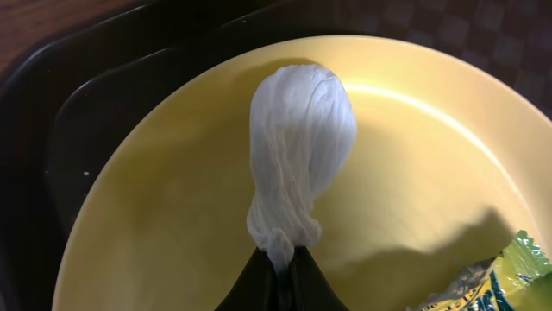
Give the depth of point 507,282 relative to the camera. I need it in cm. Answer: 9.5 cm
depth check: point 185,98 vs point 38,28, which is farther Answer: point 38,28
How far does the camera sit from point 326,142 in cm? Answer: 9.5 cm
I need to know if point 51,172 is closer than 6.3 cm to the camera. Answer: no
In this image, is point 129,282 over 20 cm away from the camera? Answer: no
